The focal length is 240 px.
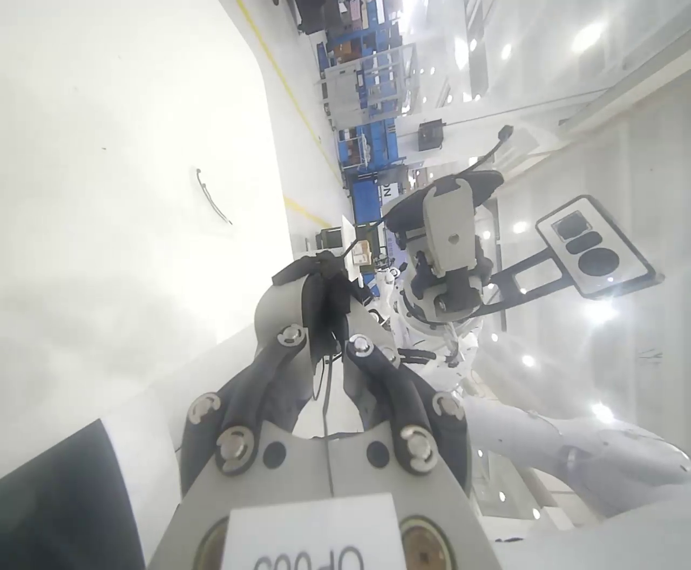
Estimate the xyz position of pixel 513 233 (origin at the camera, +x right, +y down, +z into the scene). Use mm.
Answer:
(3810, -1046, 5072)

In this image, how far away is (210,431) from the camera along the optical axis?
0.221ft

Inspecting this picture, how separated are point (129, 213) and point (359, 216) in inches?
245.80

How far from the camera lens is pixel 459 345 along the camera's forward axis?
23.6cm

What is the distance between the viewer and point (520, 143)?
4546mm

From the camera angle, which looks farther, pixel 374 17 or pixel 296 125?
pixel 374 17

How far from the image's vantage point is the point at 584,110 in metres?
3.674

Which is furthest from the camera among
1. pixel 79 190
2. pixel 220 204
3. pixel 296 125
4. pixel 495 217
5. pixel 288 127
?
pixel 495 217

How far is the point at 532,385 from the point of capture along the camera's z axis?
15.694ft

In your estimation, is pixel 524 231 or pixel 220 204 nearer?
pixel 220 204

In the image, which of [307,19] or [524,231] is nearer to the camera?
[307,19]

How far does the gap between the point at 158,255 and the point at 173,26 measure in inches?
12.65

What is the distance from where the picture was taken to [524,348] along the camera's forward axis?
4922mm

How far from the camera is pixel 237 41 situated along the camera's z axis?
49.1cm

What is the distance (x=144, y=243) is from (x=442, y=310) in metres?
0.293

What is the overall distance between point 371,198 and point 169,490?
622.7 centimetres

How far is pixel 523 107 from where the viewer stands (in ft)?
13.950

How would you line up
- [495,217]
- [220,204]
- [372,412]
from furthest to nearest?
[495,217] → [220,204] → [372,412]

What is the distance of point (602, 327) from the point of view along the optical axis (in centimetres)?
370.5

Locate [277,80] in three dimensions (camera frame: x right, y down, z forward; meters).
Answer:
(-0.585, -2.180, 2.587)

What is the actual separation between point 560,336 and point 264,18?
6.245 meters

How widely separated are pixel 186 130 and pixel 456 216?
37.8cm

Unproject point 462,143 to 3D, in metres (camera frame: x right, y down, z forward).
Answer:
(2.695, -2.884, 4.987)
